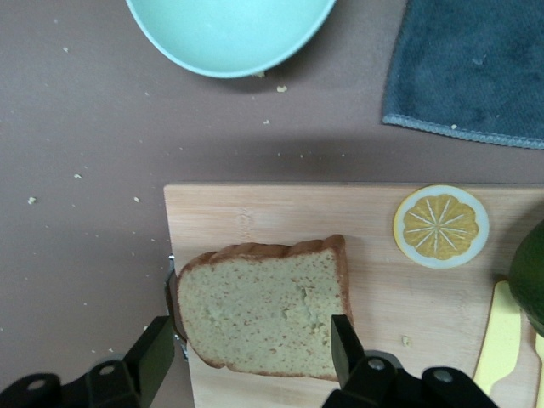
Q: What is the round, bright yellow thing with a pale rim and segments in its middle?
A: A lemon slice
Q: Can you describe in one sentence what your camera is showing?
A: A slice of bread, a lemon slice, a green object and yellow utensils are on a wooden board, with a light teal bowl and a dark blue cloth nearby on a gray surface and black gripper fingers at the bottom.
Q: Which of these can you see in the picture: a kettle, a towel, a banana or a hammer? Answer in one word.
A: Towel
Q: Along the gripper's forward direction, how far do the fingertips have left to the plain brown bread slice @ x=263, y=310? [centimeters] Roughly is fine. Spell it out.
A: nine centimetres
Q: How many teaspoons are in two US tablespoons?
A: There are six teaspoons in two US tablespoons.
